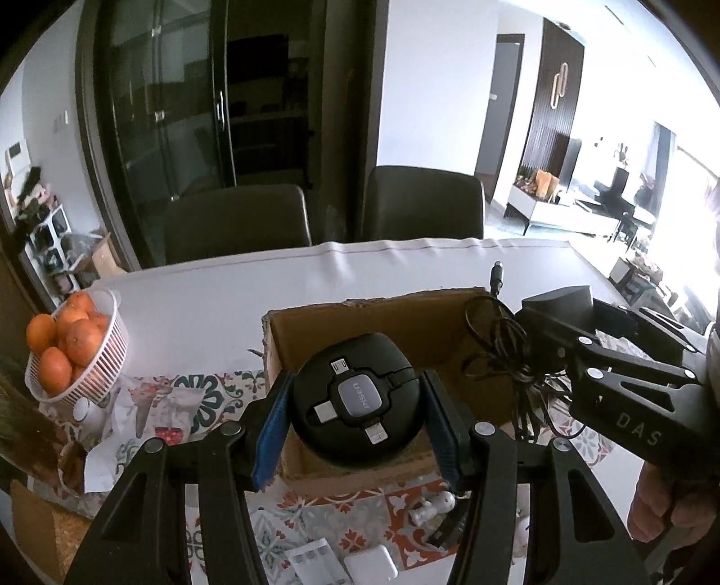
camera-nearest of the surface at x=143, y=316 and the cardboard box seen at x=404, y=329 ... cardboard box seen at x=404, y=329
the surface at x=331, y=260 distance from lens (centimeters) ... 55.3
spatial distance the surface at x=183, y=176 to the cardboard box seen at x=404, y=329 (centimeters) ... 148.5
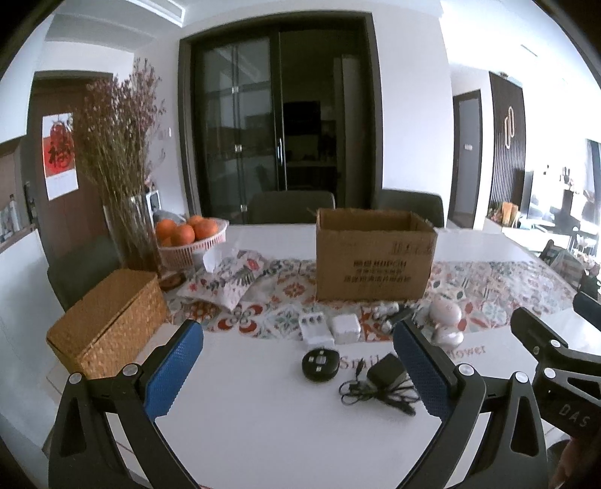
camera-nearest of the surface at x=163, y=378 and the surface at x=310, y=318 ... surface at x=163, y=378
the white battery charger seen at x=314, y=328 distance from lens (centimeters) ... 38.8
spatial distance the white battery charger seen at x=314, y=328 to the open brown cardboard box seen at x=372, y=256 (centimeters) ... 16.3
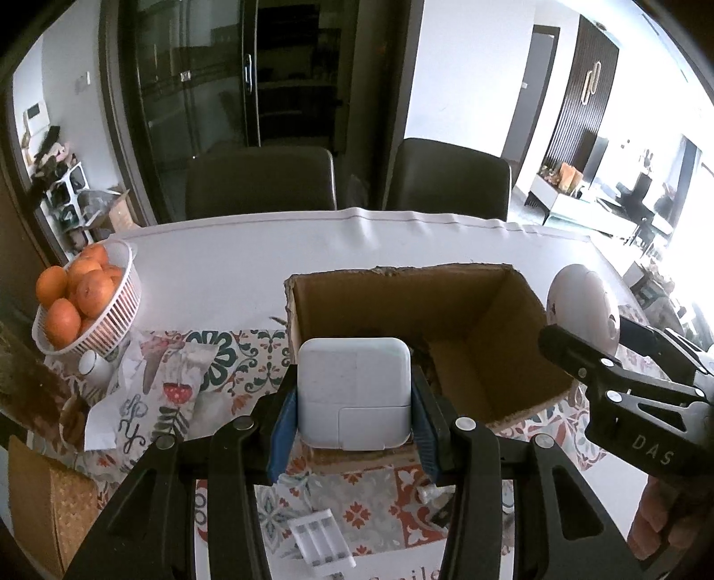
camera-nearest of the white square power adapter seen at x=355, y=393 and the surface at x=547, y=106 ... white square power adapter seen at x=355, y=393
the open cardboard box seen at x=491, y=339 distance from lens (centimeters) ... 30.7
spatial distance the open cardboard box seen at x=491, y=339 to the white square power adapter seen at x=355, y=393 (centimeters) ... 27.2
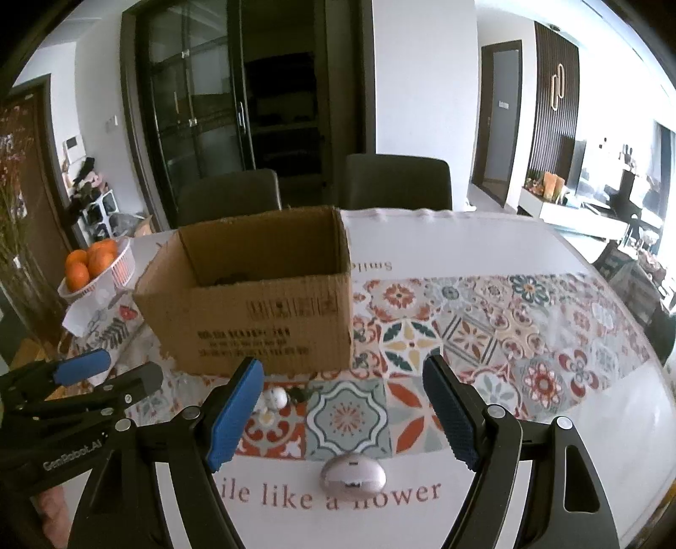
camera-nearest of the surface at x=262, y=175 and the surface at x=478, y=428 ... surface at x=478, y=428
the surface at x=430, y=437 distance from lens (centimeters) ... 24.0
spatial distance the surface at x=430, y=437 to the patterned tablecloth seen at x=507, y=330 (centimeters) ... 21.6
